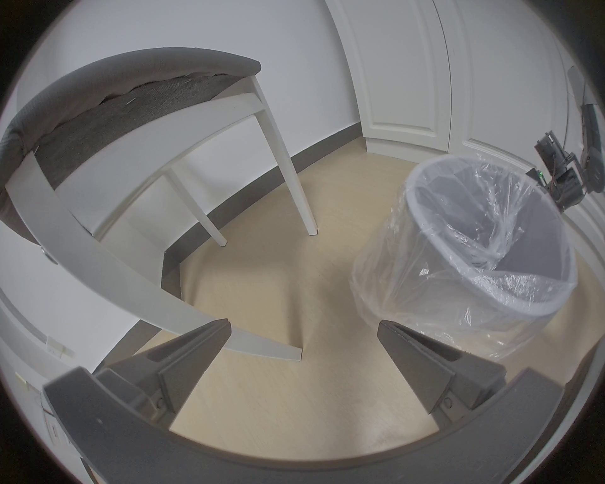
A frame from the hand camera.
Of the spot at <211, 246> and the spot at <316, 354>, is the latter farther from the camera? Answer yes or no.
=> No.
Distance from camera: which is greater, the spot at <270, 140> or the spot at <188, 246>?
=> The spot at <188, 246>.
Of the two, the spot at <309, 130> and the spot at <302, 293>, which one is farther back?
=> The spot at <309, 130>.
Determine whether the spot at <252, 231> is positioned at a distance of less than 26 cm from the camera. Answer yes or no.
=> No.
